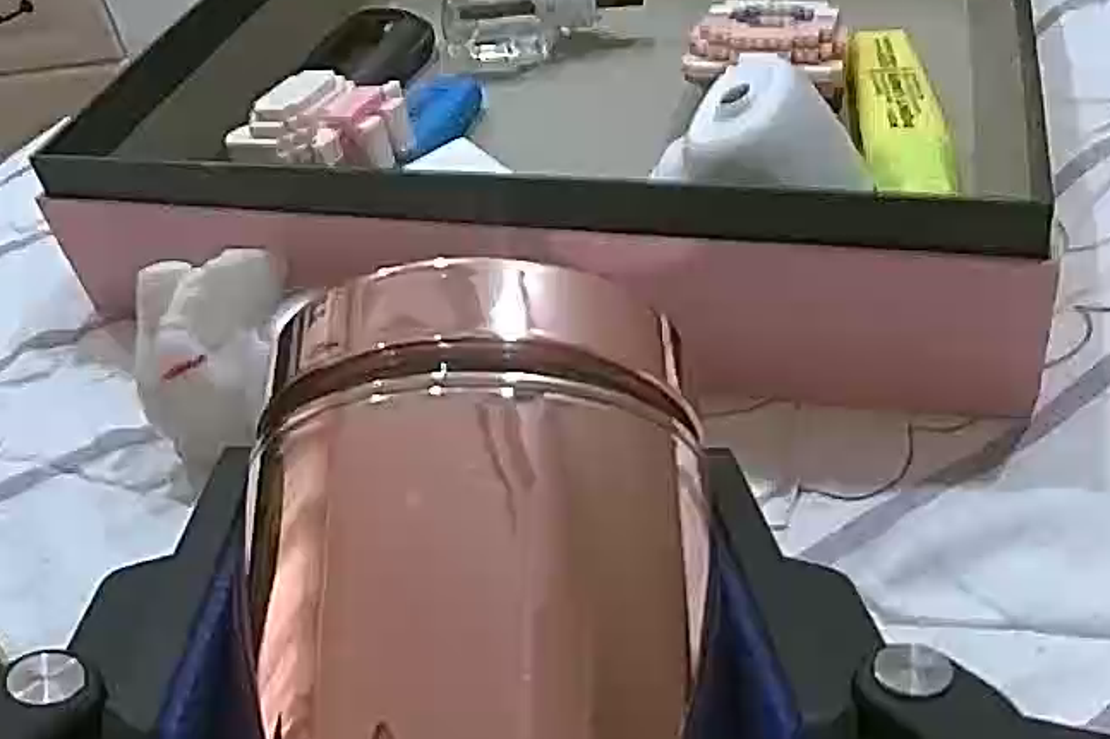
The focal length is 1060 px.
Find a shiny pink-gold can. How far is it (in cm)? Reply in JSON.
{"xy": [482, 566], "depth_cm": 7.8}
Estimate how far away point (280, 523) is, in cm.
8.6
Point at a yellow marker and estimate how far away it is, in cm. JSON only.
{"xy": [903, 112], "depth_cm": 28.2}
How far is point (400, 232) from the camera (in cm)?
24.8
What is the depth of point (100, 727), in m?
0.072
